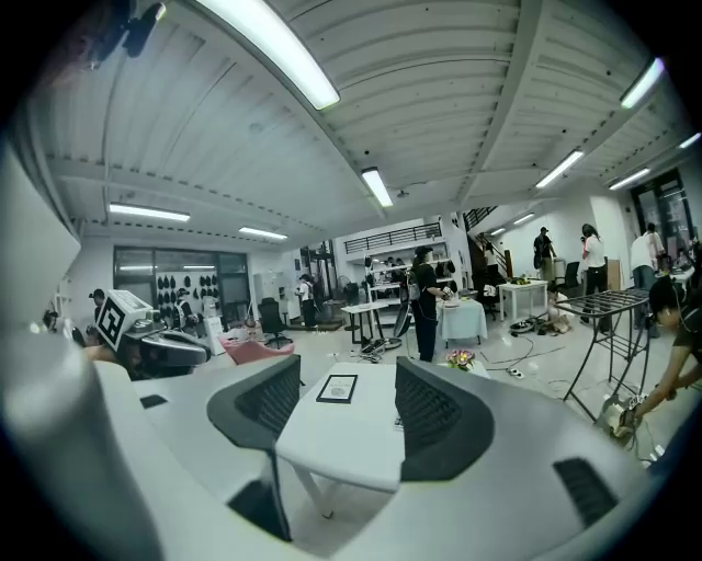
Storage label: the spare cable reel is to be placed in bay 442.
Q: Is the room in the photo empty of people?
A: No, it is not.
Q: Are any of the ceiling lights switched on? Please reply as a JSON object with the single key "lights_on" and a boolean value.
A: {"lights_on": true}
Q: depth from camera for the spot seen at (462, 358)
(in metres) Just the number.
A: 0.55
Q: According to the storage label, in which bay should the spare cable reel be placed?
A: The spare cable reel should be placed in bay 442.
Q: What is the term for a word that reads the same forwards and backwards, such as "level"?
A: Such a word is called a palindrome.
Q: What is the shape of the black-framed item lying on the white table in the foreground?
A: Rectangular.
